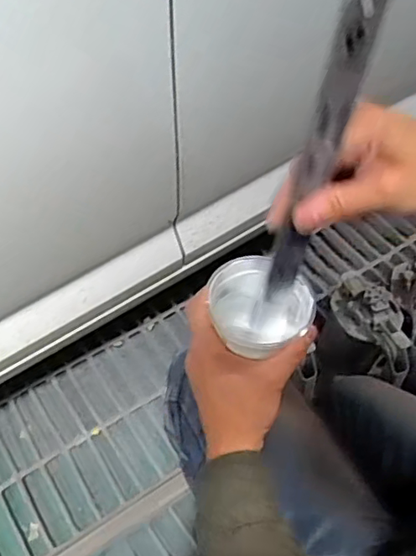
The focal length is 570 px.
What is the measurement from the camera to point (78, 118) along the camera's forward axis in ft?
2.40

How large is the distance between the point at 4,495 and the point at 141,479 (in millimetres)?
219

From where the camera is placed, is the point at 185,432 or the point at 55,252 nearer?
the point at 185,432

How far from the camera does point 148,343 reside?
41.81 inches

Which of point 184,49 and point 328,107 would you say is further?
point 184,49

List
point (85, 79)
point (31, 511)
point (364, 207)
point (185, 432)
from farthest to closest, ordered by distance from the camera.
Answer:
point (31, 511) > point (85, 79) > point (185, 432) > point (364, 207)

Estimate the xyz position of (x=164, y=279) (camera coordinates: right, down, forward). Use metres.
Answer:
(-0.060, 0.002, 0.787)

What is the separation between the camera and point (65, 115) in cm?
72.9

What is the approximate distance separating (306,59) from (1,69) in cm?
35.6

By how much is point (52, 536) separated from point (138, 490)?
14.8cm

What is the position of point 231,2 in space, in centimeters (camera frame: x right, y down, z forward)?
(2.1, -24.2, 50.4)

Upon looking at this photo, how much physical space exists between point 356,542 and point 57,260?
0.61 metres

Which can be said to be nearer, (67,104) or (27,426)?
(67,104)

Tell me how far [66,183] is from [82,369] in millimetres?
367

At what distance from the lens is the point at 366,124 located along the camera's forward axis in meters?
0.34

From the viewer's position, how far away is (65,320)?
0.71m

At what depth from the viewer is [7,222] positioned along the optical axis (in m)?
0.85

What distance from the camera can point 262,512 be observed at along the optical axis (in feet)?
1.33

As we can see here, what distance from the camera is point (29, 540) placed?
854mm

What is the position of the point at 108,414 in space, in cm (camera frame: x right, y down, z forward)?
(-17.6, 24.2, 99.4)

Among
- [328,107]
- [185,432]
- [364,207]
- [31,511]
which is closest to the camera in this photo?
[328,107]

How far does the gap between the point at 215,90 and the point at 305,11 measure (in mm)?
148

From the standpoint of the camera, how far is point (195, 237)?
30.67 inches
